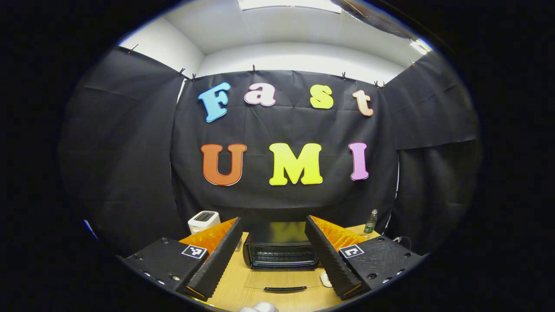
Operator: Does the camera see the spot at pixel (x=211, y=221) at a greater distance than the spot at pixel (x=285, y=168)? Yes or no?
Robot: no
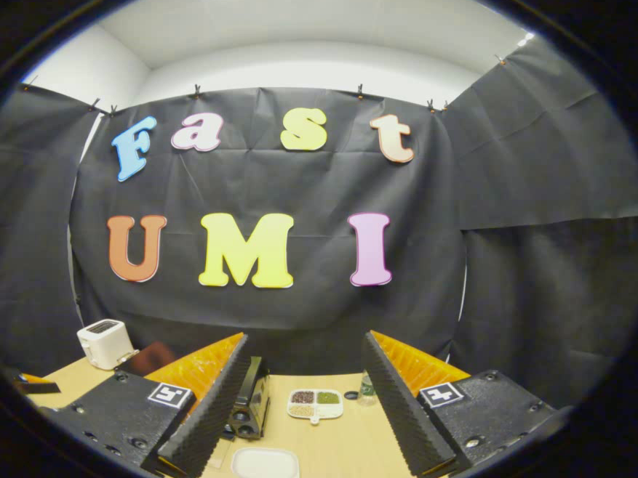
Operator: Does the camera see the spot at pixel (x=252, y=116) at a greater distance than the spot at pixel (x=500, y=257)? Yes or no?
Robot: yes
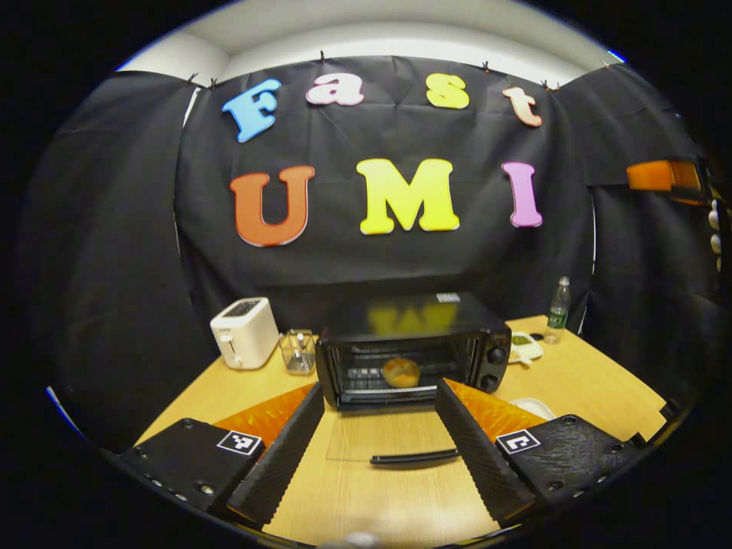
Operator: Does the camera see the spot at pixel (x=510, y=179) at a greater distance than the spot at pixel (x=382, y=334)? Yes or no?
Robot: yes
